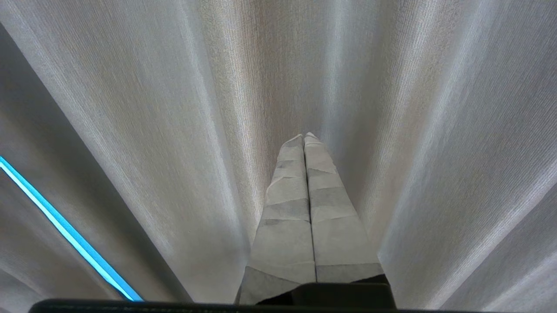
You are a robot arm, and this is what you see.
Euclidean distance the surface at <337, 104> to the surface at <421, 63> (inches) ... 1.8
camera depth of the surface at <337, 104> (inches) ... 6.0
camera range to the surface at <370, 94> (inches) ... 5.8
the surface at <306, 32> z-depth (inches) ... 5.3
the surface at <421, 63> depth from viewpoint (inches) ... 5.4
